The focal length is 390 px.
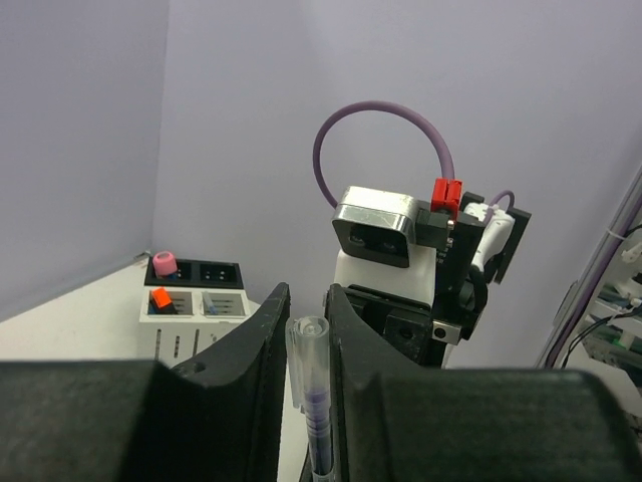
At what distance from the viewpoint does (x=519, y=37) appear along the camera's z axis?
689 mm

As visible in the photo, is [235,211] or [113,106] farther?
[235,211]

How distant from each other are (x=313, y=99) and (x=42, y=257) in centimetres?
66.4

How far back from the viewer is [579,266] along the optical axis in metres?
0.760

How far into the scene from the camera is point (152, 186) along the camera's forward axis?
1053 mm

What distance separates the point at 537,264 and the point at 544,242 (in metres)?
0.048

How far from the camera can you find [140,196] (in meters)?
1.025

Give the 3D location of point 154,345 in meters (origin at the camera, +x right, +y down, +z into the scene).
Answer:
(-0.292, 0.172, 0.659)

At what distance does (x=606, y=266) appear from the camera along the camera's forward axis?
28.36 inches

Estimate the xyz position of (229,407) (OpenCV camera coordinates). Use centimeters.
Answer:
(-1.7, 2.8, 6.6)

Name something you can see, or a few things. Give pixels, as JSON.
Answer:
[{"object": "pen", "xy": [316, 402]}]

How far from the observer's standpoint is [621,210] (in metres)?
0.696

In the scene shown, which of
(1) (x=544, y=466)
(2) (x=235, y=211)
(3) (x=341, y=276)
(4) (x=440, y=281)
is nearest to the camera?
(1) (x=544, y=466)

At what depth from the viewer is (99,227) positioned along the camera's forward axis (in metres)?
0.931

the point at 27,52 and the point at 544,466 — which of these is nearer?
the point at 544,466

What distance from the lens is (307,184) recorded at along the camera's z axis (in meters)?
0.909

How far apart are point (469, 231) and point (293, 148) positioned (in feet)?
2.255

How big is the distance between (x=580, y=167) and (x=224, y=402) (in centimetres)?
82.6
